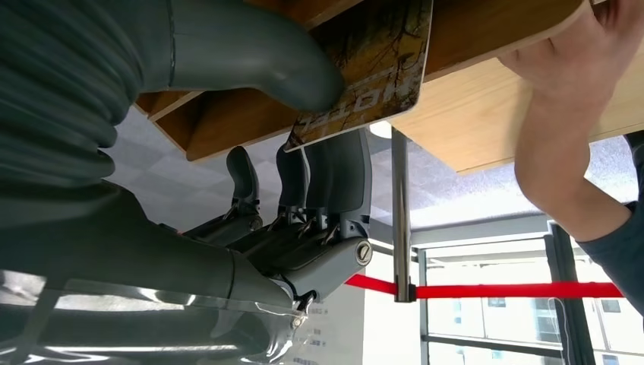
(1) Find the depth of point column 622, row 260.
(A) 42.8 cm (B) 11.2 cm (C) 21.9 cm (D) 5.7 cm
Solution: A
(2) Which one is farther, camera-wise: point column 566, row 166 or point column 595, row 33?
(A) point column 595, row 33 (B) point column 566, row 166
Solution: B
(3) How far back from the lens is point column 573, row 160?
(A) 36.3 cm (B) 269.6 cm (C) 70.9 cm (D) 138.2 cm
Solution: A
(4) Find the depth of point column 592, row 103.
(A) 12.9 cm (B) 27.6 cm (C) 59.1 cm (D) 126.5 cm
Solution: B
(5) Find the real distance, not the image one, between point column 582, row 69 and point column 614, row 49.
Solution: 1.9 cm
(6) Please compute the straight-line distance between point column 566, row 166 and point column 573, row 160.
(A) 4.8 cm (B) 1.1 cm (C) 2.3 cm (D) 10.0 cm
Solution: B
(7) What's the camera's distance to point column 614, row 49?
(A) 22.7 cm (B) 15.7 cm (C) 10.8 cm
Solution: A
